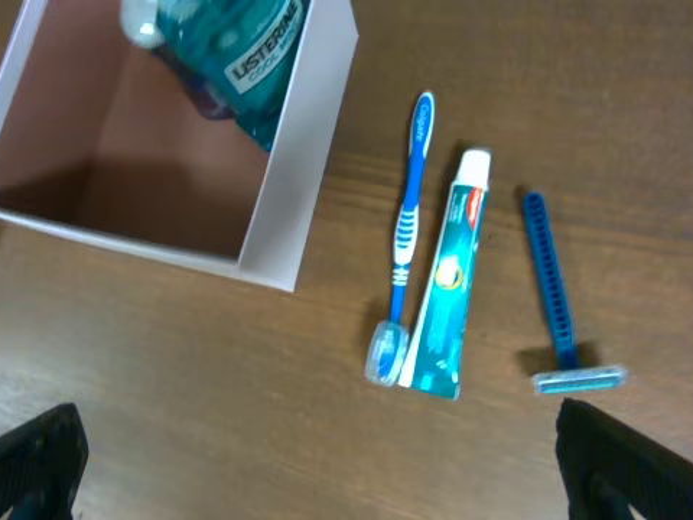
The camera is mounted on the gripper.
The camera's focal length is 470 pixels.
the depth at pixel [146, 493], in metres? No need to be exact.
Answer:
0.30 metres
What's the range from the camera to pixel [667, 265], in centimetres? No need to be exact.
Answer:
27 centimetres
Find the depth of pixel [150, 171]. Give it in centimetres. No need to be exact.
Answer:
34 centimetres
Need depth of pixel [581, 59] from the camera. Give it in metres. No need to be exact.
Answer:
0.31 metres
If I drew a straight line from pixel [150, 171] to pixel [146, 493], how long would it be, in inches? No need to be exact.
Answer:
9 inches
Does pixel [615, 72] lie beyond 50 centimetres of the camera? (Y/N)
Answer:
N
